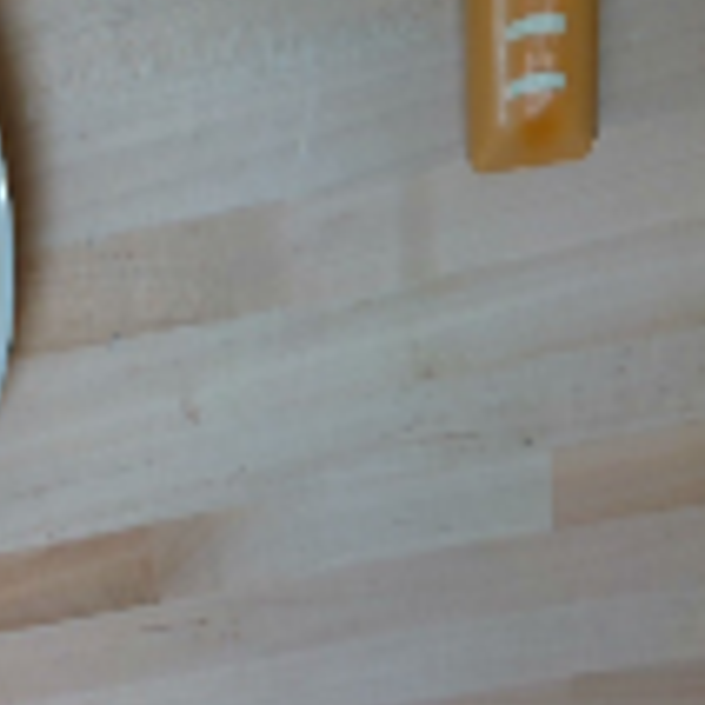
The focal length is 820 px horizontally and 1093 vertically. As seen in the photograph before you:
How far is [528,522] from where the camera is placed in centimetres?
39.7

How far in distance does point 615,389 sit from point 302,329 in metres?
0.143

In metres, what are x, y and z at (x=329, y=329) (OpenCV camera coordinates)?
(-0.010, -0.008, 0.361)

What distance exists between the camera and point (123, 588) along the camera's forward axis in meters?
0.413

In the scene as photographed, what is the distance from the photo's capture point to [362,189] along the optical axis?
0.338 meters

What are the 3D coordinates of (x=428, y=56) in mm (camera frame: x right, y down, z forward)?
(30, -86, 319)

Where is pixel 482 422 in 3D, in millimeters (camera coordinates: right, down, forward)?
(60, 24, 377)

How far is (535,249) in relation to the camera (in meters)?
0.347

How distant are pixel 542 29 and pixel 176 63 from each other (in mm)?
138

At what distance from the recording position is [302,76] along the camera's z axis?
0.322 metres

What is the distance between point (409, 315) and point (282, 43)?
10.1cm

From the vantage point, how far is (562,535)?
0.399 meters

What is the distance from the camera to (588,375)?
0.368m

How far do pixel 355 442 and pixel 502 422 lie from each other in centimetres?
6.8

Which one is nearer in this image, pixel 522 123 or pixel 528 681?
pixel 522 123

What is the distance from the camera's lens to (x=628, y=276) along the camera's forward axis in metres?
0.350

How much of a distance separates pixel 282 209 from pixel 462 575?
0.547 ft

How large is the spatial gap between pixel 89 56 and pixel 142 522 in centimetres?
16.5

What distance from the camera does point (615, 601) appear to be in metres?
0.413
